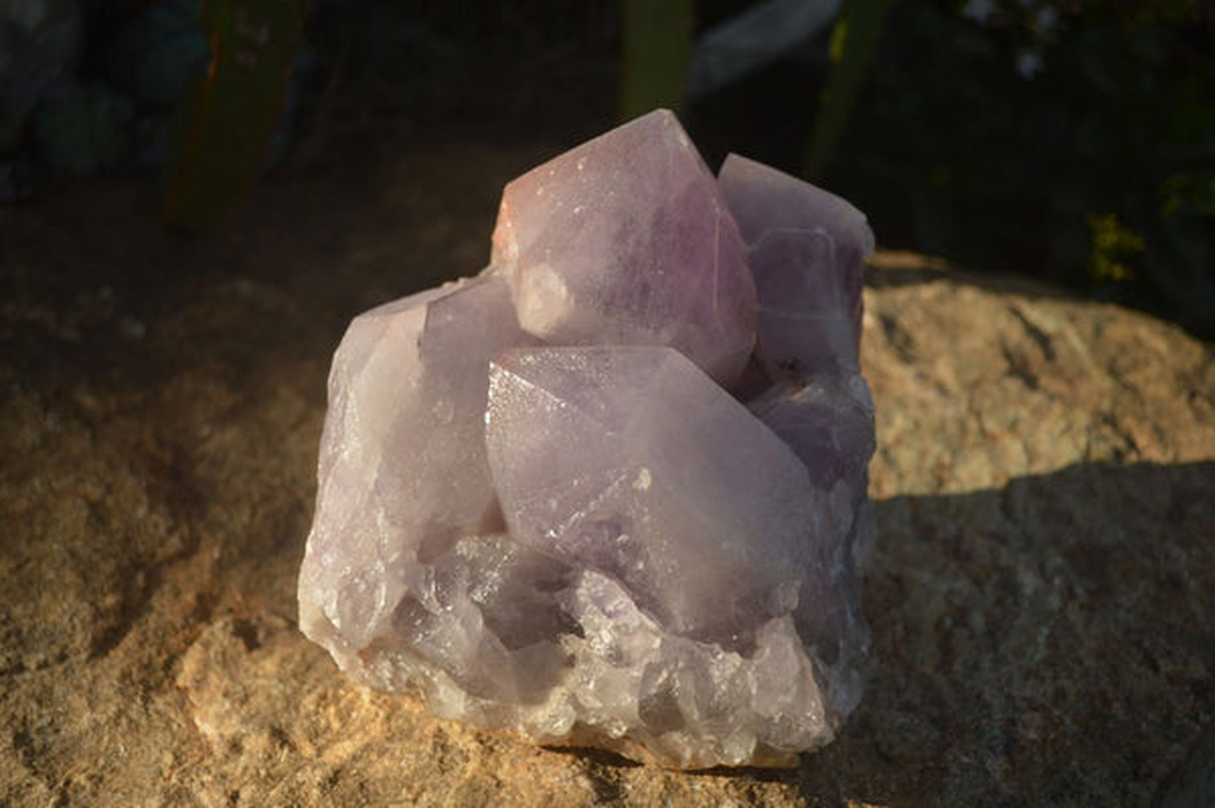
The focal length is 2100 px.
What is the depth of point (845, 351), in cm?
45.8
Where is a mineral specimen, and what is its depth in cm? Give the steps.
Position in the image: (610, 464)
Edges: (501, 725), (738, 160)
Apparent span = √((738 − 501)² + (725 − 160)²) = 613 px
Actual span ≈ 12.5 cm
Distance = focal length × actual span ÷ apparent span = 2100 × 12.5 ÷ 613 = 42.8 cm
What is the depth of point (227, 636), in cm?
47.5
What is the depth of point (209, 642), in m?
0.47
